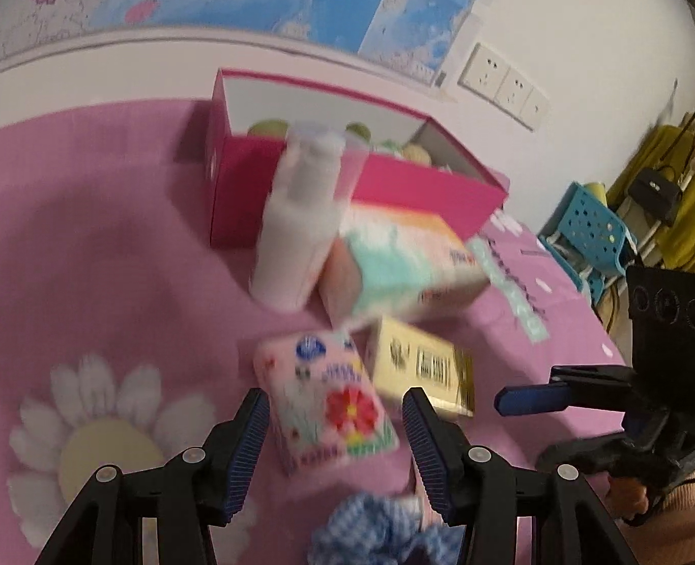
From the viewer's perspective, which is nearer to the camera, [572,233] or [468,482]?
[468,482]

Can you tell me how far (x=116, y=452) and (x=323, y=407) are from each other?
0.107 m

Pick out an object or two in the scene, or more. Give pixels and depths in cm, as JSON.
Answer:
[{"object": "tissue pack", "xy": [325, 409], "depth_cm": 13.7}]

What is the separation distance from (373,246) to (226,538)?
0.179 meters

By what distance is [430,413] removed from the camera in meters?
0.092

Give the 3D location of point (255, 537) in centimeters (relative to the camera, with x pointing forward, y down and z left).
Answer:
(10.3, 11.5, 4.1)

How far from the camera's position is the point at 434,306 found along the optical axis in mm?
225

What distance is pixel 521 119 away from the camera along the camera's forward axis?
493 mm

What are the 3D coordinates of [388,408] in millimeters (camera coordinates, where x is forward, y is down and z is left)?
(176, 75, -25)

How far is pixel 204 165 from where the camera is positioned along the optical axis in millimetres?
293

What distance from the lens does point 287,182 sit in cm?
15.2

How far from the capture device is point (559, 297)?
40.3 cm

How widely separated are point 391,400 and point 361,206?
136mm

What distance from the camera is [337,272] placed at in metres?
0.196

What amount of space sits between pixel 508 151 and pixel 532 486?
66.3 centimetres

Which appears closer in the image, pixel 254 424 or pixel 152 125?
pixel 254 424

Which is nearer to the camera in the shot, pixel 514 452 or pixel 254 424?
pixel 254 424

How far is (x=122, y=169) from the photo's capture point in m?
0.251
